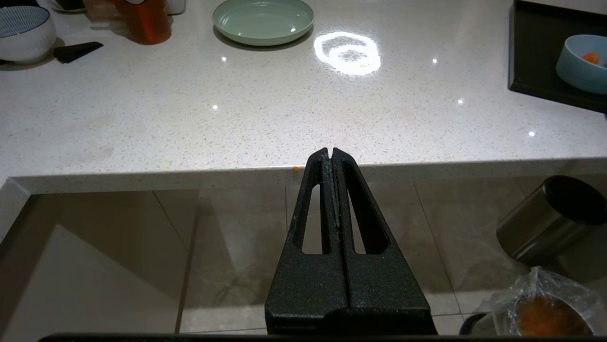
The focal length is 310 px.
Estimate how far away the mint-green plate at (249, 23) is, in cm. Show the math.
Physical size ≈ 19.1 cm
Opposite edges: (213, 23), (313, 23)
Size in the image = 313 - 213 = 100 px
Distance from the camera = focal length * physical size / size in the image = 310 * 19.1 / 100 = 59.2 cm
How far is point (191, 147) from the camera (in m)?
0.41
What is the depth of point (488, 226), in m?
1.35
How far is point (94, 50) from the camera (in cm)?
55.5
